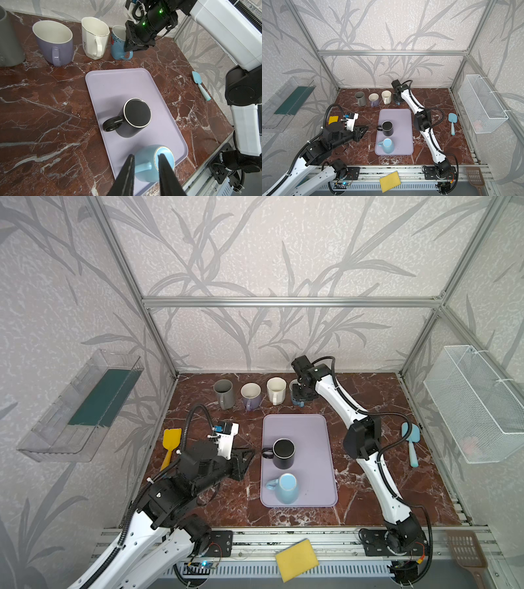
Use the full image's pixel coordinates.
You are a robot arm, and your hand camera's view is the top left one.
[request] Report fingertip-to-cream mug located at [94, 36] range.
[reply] 368mm
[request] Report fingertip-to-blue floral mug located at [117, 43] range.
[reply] 409mm
